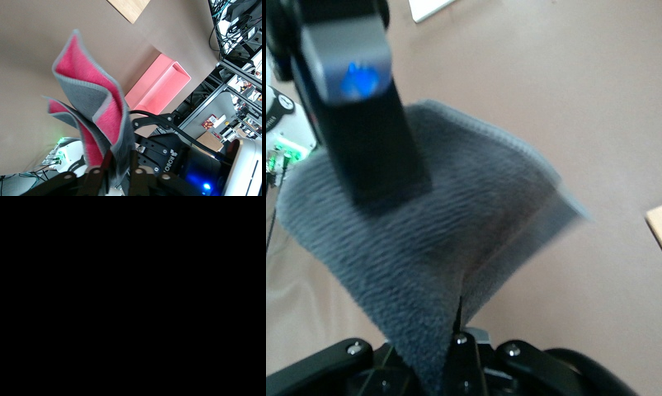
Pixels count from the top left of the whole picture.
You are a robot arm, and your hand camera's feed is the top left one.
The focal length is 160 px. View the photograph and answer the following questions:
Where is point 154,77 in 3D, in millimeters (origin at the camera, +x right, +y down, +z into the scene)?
(111, -112, 794)

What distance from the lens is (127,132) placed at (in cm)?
15.9

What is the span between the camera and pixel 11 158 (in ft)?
2.325

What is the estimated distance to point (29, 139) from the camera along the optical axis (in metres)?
0.694

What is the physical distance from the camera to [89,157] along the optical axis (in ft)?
0.600

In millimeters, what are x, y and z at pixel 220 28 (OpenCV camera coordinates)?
(534, -431, 948)

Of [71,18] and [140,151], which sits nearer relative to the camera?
[140,151]

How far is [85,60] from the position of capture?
15.8 centimetres

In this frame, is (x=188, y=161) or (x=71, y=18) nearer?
(x=188, y=161)

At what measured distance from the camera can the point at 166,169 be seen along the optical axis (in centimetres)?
22.8

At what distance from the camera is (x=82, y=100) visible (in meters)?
0.171

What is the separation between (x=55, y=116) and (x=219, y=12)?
0.979 metres

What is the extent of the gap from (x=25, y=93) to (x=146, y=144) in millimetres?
501

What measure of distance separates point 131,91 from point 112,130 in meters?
0.701

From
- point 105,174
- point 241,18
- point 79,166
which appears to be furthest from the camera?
point 241,18

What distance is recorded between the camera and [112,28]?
0.566 metres

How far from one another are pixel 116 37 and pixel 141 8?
0.447 ft
